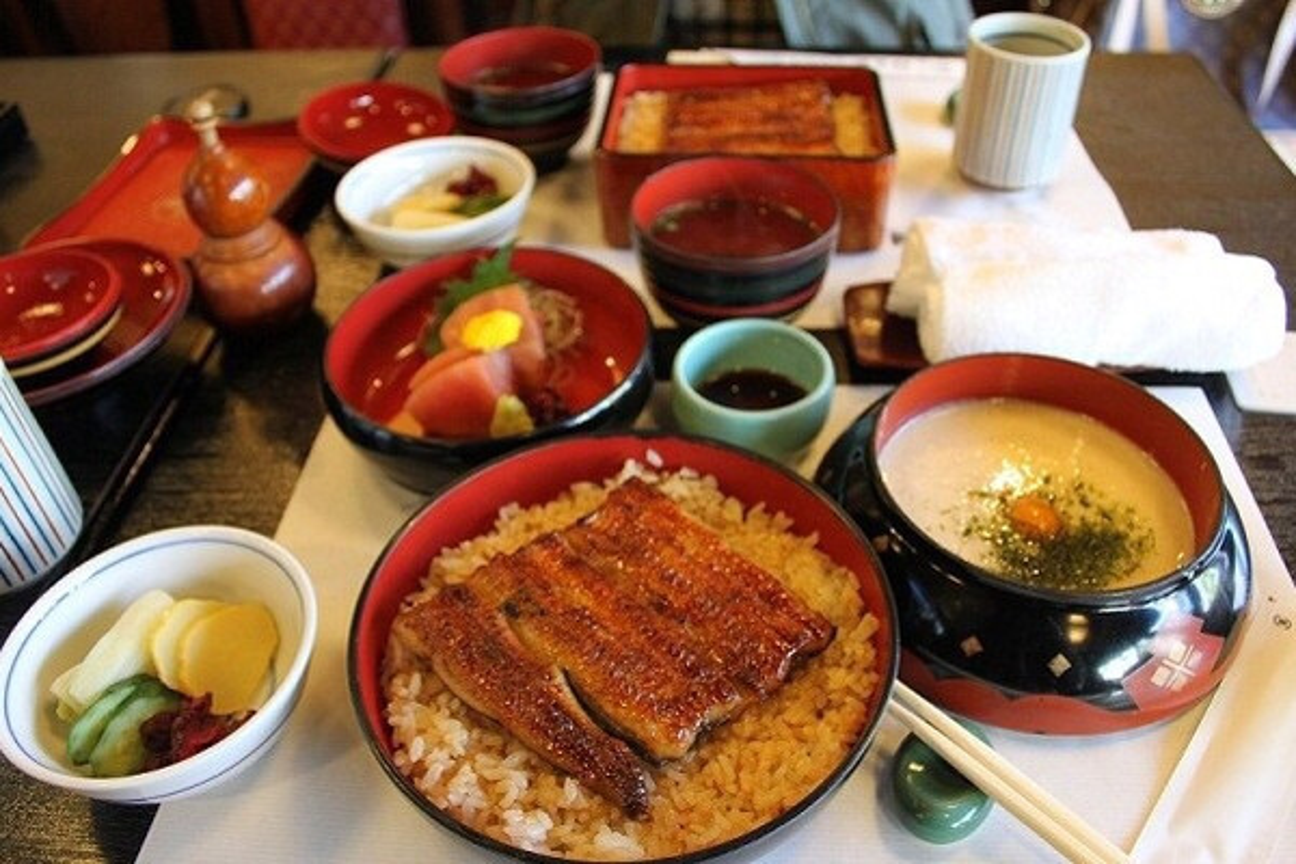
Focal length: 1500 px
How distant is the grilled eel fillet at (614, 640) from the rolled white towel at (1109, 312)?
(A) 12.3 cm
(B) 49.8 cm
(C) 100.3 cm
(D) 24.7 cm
(D)
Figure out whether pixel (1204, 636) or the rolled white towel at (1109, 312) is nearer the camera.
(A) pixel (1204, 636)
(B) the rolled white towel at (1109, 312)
(A)
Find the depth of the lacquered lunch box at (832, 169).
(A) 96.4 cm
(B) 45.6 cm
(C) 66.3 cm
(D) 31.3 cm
(C)
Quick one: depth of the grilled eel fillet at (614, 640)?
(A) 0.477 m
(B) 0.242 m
(A)
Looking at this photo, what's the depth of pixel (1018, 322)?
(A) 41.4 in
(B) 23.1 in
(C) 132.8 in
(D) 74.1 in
(B)
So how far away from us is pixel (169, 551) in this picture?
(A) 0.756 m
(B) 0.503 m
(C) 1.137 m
(B)
